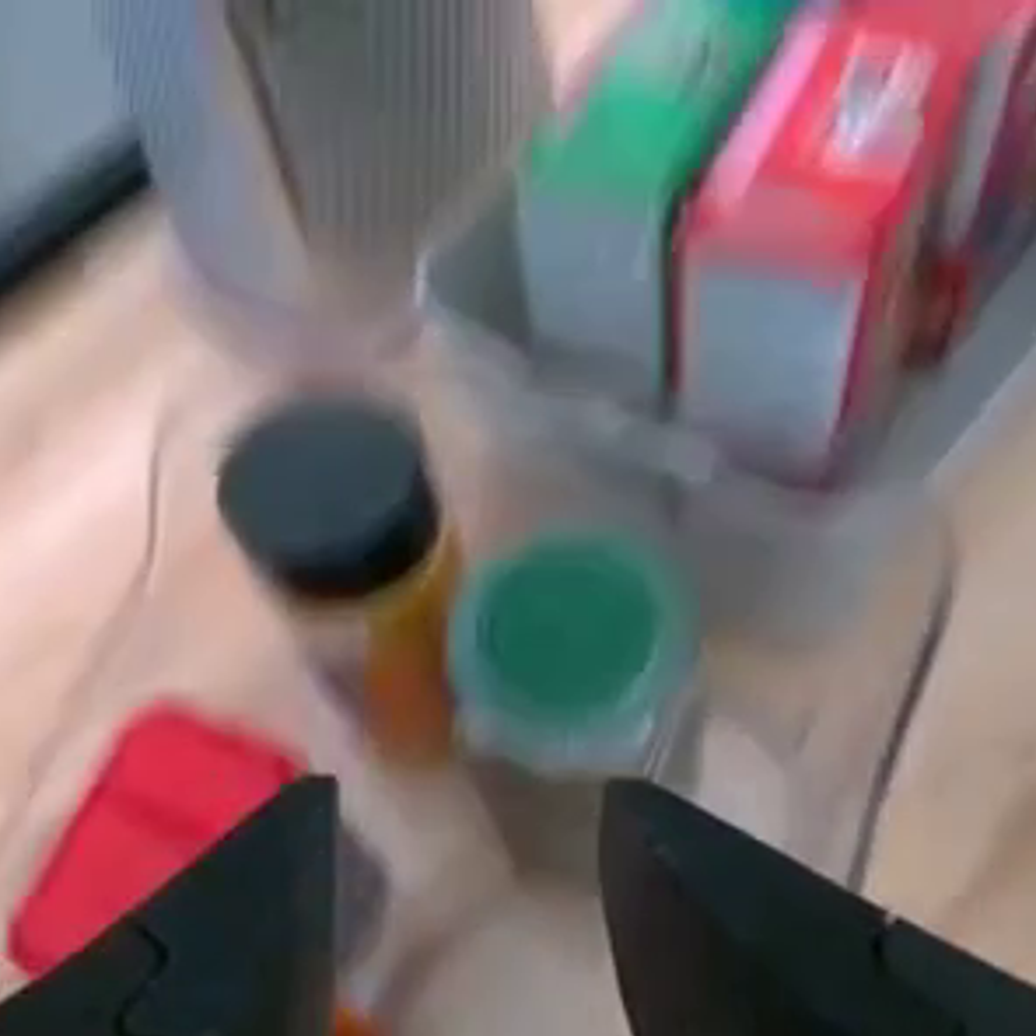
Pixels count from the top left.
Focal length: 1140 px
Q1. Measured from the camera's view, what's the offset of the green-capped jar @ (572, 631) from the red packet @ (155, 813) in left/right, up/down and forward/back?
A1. 3.3 inches right / 1.5 inches up / 1.1 inches back

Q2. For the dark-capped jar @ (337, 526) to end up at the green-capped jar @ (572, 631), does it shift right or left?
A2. Right

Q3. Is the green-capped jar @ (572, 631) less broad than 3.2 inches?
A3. Yes

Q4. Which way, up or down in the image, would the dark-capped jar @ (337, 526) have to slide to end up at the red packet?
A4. Down

